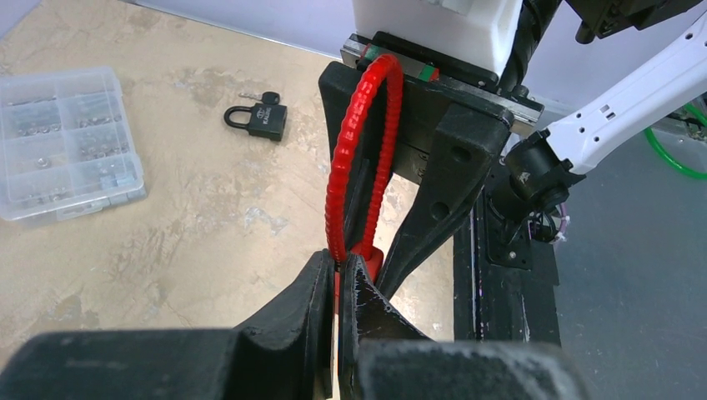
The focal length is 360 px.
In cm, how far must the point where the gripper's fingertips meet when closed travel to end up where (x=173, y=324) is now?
32.9

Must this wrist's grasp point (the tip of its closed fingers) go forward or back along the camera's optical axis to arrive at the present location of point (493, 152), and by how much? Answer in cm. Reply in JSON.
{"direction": "back", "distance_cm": 2.9}

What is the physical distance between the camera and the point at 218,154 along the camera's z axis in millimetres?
507

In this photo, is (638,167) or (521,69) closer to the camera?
(521,69)

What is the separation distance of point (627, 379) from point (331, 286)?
1.801 ft

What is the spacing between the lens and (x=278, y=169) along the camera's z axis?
516 millimetres

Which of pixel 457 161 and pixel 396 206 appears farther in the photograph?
pixel 396 206

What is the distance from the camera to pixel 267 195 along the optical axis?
492 mm

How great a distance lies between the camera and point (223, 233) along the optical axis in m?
0.452

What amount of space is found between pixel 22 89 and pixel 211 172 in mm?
242

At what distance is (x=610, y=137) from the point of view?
1.277ft

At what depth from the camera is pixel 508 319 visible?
474mm

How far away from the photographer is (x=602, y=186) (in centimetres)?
63.2

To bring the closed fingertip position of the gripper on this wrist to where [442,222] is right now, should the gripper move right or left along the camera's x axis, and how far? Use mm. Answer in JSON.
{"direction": "right", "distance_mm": 44}

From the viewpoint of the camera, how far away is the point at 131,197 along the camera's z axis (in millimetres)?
440

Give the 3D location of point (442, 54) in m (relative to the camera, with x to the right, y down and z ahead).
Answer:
(0.031, -0.054, 0.131)

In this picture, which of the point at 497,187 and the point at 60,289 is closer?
the point at 60,289

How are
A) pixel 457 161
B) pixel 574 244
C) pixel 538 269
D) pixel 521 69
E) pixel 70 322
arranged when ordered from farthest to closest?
pixel 574 244 > pixel 538 269 > pixel 70 322 > pixel 521 69 > pixel 457 161

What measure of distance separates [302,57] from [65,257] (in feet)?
1.519

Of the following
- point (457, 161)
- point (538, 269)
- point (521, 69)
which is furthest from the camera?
point (538, 269)

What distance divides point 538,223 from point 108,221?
584 mm

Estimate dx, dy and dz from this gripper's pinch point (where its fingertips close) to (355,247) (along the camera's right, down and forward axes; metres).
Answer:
(0.006, -0.001, 0.036)

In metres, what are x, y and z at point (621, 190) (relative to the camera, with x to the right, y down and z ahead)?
(0.472, -0.020, 0.638)

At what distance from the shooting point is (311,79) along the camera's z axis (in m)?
0.619

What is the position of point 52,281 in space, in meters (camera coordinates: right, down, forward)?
(-0.331, 0.086, 0.385)

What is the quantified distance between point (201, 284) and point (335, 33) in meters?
0.500

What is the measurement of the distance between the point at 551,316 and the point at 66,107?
69.0cm
